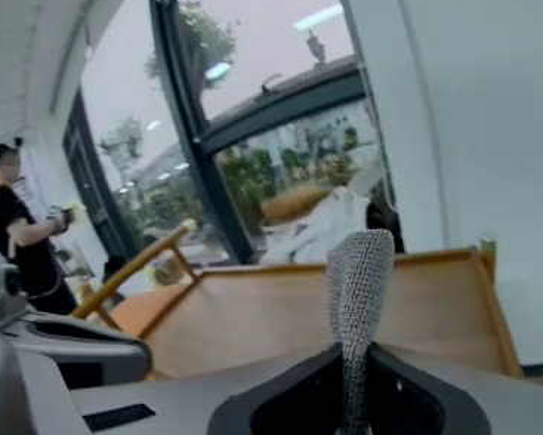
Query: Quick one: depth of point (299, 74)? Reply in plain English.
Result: Approximately 0.749m.
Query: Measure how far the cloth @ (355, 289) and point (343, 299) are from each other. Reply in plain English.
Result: Somewhere around 0.008m.
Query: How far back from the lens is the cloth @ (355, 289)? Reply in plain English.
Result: Maybe 0.097m.
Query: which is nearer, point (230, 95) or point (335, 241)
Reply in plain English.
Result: That would be point (335, 241).
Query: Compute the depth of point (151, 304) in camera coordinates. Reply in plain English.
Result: 0.867m from the camera.
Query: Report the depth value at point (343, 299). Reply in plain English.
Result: Depth: 0.099m.
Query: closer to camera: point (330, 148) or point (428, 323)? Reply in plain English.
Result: It looks like point (428, 323) is nearer.
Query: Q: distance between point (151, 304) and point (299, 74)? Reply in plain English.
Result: I'd say 1.015m.
